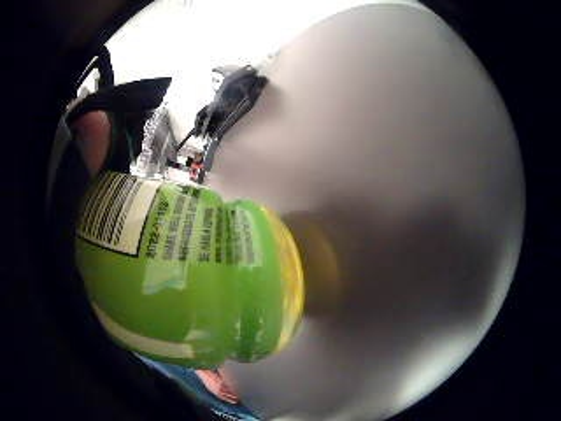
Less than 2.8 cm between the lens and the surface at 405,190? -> no
